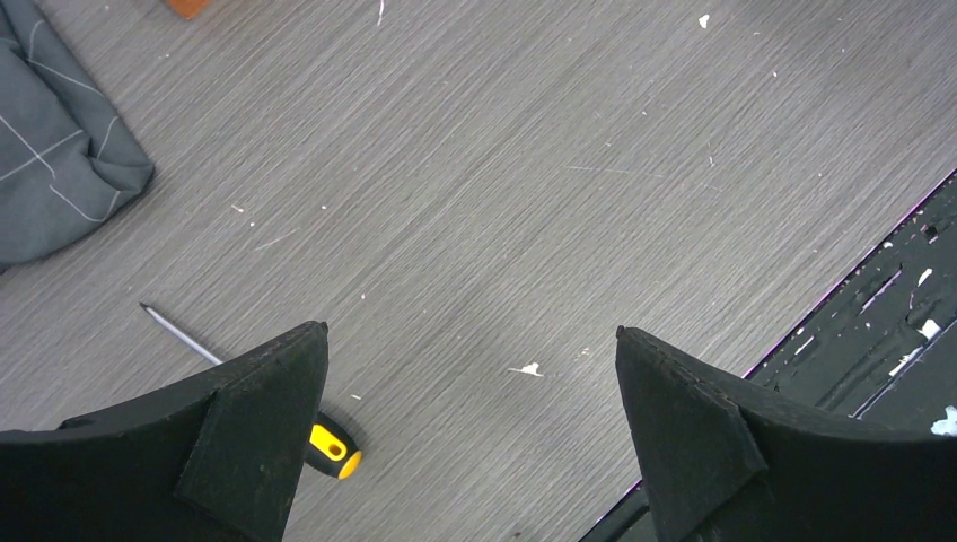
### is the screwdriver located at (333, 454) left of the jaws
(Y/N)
Y

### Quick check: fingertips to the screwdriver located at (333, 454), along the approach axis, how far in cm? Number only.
2.7

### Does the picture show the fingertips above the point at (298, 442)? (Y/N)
Y

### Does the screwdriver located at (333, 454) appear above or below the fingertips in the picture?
below

